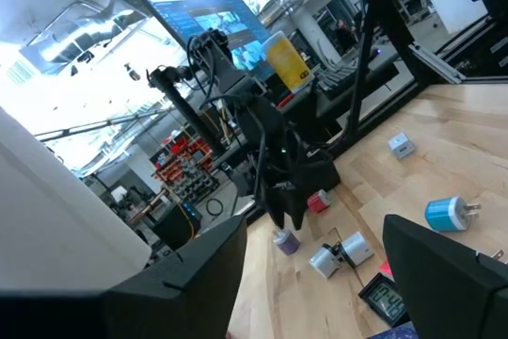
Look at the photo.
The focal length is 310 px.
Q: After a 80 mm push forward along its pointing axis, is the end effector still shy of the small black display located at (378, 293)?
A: Yes
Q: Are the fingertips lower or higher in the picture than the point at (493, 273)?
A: The fingertips are higher in the picture.
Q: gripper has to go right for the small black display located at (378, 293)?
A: Yes
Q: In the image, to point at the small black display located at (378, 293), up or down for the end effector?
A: Should be down.
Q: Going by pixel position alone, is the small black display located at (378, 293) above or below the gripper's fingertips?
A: The small black display located at (378, 293) appears below the gripper's fingertips in the camera image.
